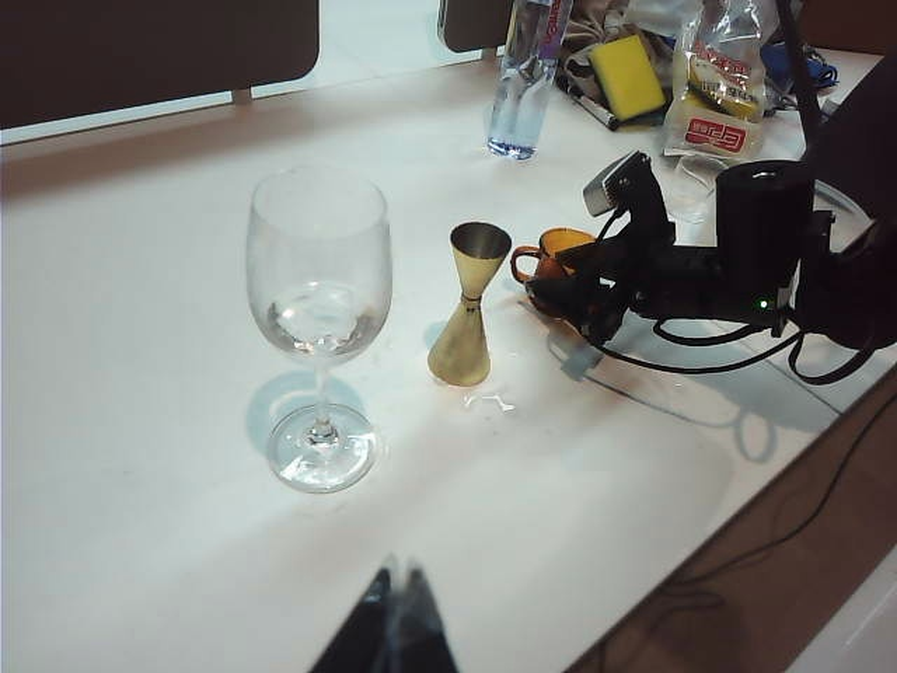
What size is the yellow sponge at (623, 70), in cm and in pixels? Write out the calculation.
Real size ≈ 10.3 cm
Edges: (611, 42), (642, 113)
Size in pixels = √((642 - 611)² + (113 - 42)²) = 77 px
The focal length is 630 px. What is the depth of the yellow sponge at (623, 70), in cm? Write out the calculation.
Distance = focal length × real size / size in pixels = 630 × 10.3 / 77 = 84.3 cm
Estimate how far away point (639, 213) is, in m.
0.49
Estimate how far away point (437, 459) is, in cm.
45.1
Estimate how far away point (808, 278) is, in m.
0.43
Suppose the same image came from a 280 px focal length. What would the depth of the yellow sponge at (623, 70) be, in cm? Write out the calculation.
Distance = focal length × real size / size in pixels = 280 × 10.3 / 77 = 37.5 cm
